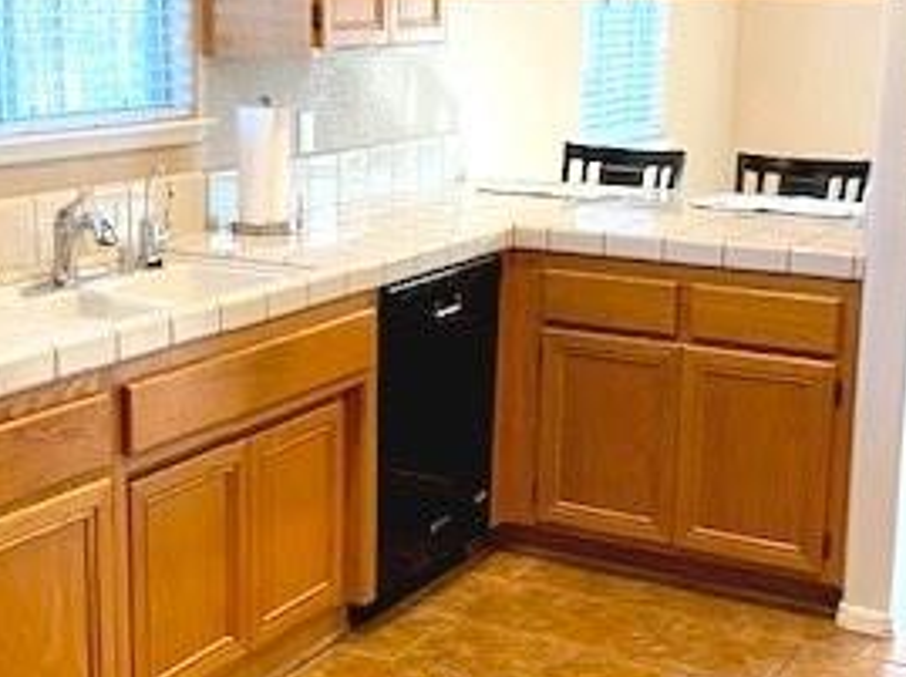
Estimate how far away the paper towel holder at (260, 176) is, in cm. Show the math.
Endpoints: (266, 98), (264, 236)
True span ~ 33.3 cm
Apparent span = sqrt((266 - 264)**2 + (236 - 98)**2) = 138 px
Focal length ~ 1660 px
Distance from the camera = focal length * true span / apparent span = 1660 * 33.3 / 138 = 400.6 cm
